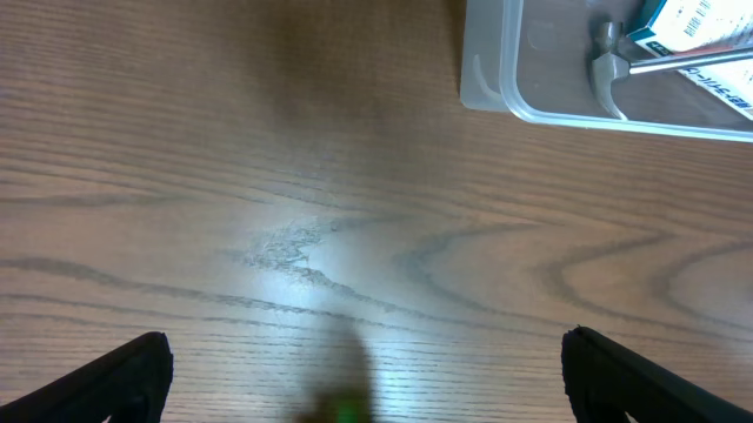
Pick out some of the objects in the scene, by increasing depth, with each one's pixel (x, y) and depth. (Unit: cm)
- clear plastic bin: [531, 60], 25.9 cm
- silver metal hammer: [608, 67], 26.6 cm

